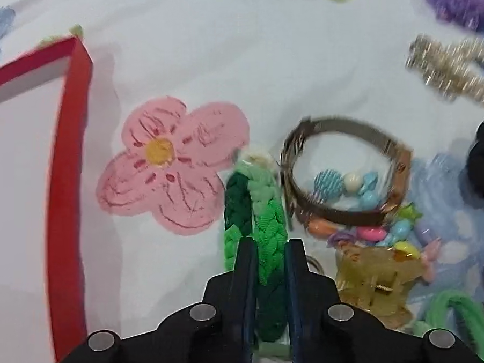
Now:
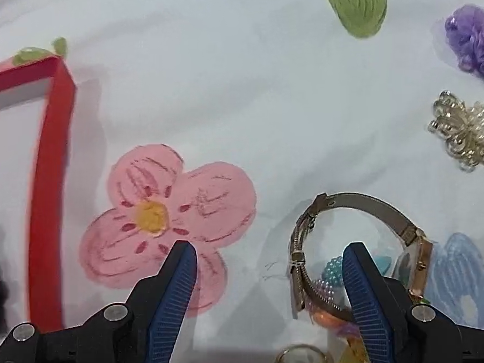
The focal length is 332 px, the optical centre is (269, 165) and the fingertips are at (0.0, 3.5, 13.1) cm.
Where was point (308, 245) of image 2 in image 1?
[298, 164]
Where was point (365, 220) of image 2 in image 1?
[351, 141]
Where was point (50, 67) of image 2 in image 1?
[68, 47]
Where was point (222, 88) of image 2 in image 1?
[217, 47]
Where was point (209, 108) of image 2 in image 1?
[206, 63]
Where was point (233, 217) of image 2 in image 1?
[229, 144]
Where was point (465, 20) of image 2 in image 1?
out of view
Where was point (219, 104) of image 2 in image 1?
[215, 60]
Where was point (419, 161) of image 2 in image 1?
[398, 92]
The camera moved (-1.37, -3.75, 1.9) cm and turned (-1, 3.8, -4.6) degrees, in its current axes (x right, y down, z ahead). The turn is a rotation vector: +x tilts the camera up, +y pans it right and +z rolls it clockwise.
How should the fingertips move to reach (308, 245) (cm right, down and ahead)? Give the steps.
In image 1: (298, 164)
Lens distortion: small
Corrected for the turn = (298, 164) rotated by (1, -3.8, 4.6) degrees = (276, 160)
Parallax in y = 160 − 245 = -85 px
Pixels from centre = 160 − 165 = -5 px
Depth = (focal length × move down − pixels from centre × move ahead) / parallax = (332 × (-3.75) − (-5) × 1.9) / (-85) = (-1245 − (-9.5)) / (-85) = -1235.5 / (-85) = 14.5 cm
Right of the camera = (x − centre x) × depth / focal length = (308 − 269) × 14.5 / 332 = 1.7 cm
Down from the camera = (y − centre y) × depth / focal length = (245 − 165) × 14.5 / 332 = 3.5 cm
From the fingertips = (right, down, depth) − fingertips = (1.7, 3.5, 14.5) − (0.0, 3.5, 13.1) = (1.7, 0.0, 1.4) cm
Between the fingers? maybe
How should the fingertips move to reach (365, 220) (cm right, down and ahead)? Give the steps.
In image 1: (351, 141)
Lens distortion: small
Corrected for the turn = (351, 141) rotated by (1, -3.8, 4.6) degrees = (330, 141)
Parallax in y = 141 − 220 = -79 px
Pixels from centre = 141 − 165 = -24 px
Depth = (focal length × move down − pixels from centre × move ahead) / parallax = (332 × (-3.75) − (-24) × 1.9) / (-79) = (-1245 − (-45.6)) / (-79) = -1199.4 / (-79) = 15.2 cm
Right of the camera ≈ 4.6 cm
Down from the camera ≈ 2.6 cm
From the fingertips = (right, down, depth) − fingertips = (4.6, 2.6, 15.2) − (0.0, 3.5, 13.1) = (4.6, -0.9, 2.1) cm
Between the fingers? no
